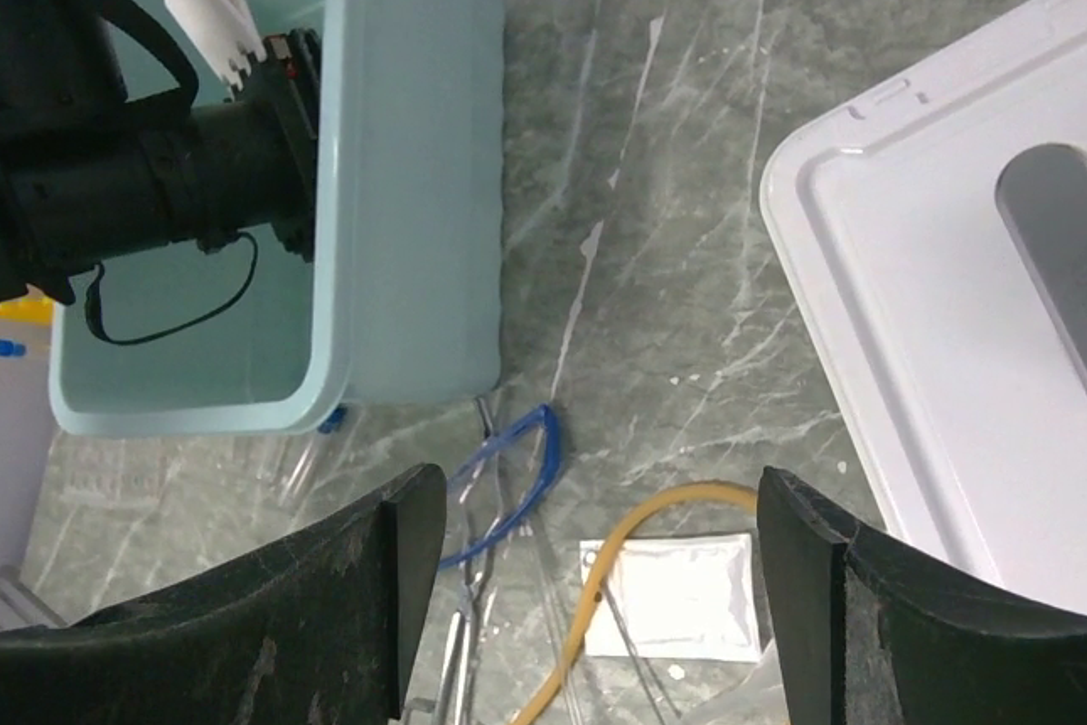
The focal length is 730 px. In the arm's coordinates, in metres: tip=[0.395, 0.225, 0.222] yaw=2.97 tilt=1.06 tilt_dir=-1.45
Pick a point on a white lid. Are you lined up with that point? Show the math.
White lid: pixel (914, 329)
Going straight down, the gripper lands at: (824, 482)
Offset right in the picture ≈ 0.042 m
Offset up in the picture ≈ 0.064 m
Picture right, in the arm's axes = (cos(yaw), sin(yaw)) = (cos(2.97), sin(2.97)) = (-0.985, 0.171)
Picture up, in the arm's axes = (-sin(yaw), cos(yaw)) = (-0.171, -0.985)
Move = offset right * picture right + offset up * picture up = 0.042 * (-0.985, 0.171) + 0.064 * (-0.171, -0.985) = (-0.052, -0.056) m
Target = tip + move = (0.395, 0.225) + (-0.052, -0.056) = (0.343, 0.169) m
Length of the move = sqrt((-0.052)^2 + (-0.056)^2) = 0.076 m
Lined up (within 0.02 m)? 0.076 >= 0.02, so no
